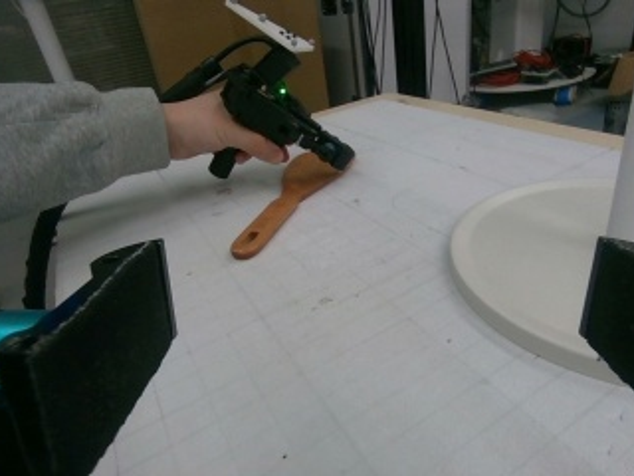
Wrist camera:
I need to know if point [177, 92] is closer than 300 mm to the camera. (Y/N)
N
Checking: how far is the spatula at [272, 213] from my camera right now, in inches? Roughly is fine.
15 in
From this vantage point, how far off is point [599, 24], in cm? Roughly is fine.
291 cm
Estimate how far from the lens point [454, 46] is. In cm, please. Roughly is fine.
212 cm
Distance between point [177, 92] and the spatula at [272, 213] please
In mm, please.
185 mm
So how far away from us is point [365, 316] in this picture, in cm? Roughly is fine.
26 cm
